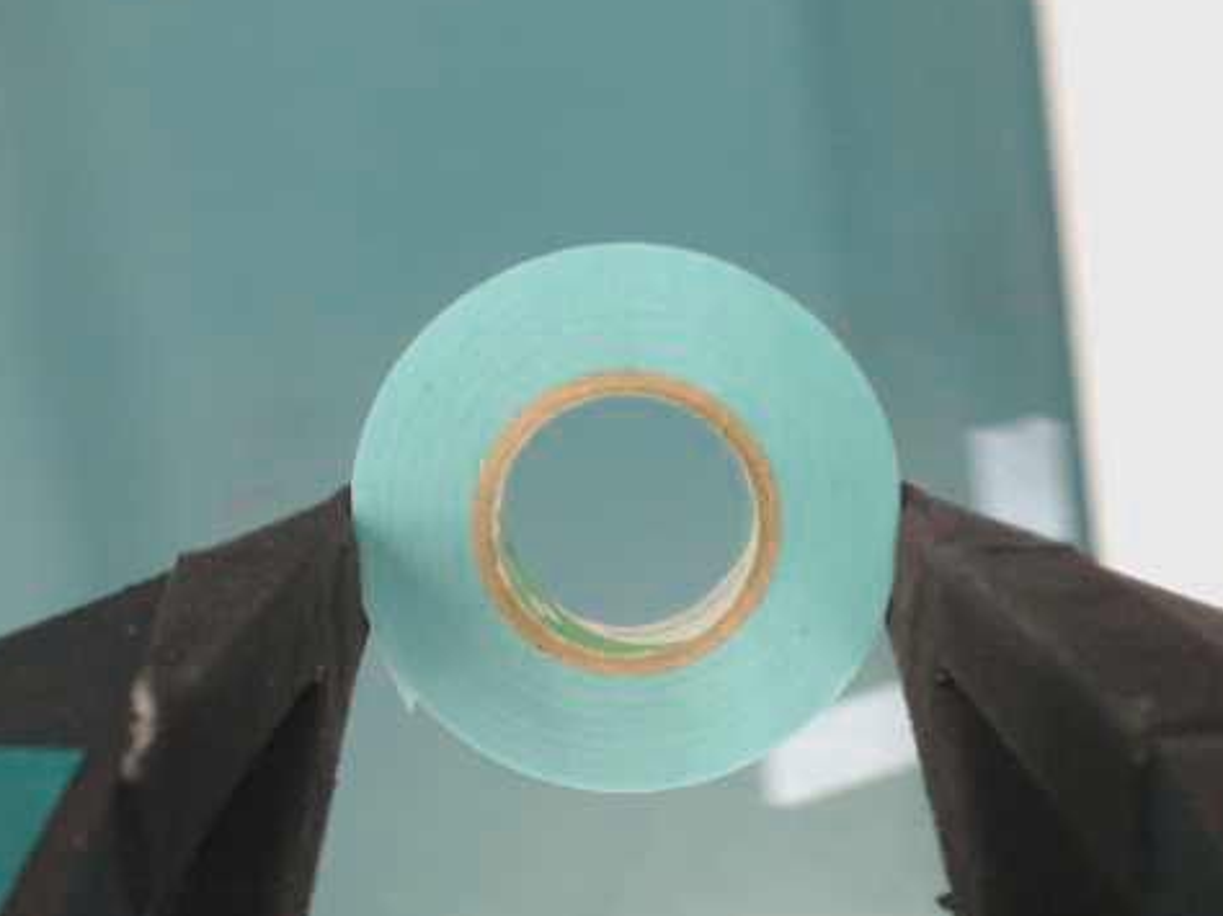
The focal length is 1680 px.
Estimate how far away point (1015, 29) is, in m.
0.345
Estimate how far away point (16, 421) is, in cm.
30.7
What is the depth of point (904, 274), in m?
0.346
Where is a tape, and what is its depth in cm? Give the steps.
Position in the image: (584, 703)
Edge pixels: (626, 246), (626, 790)
Size in the image = 790 − 246 = 544 px
Physical size ≈ 5.3 cm
Distance from the camera = focal length × physical size / size in the image = 1680 × 5.3 / 544 = 16.4 cm
